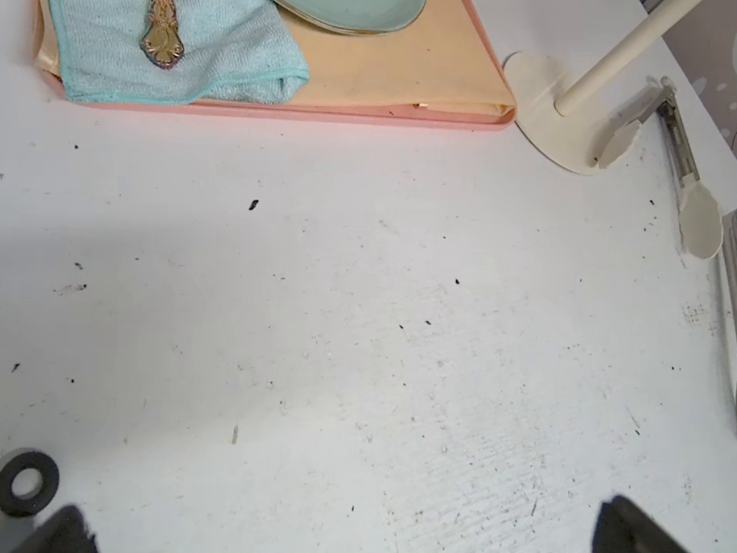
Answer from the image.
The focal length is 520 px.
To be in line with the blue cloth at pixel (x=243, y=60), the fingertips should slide 0.057 meters left.
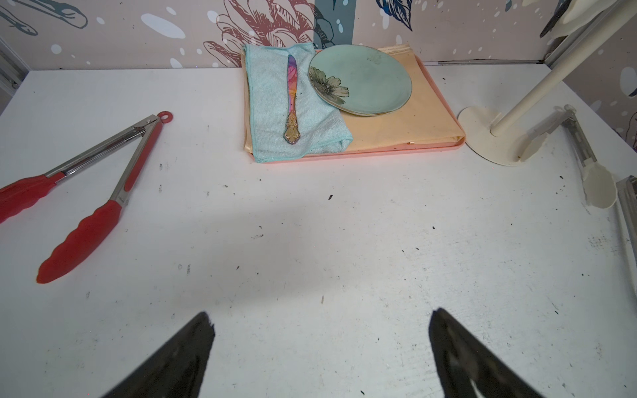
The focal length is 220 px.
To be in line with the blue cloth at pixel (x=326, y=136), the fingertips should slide 0.014 meters right.
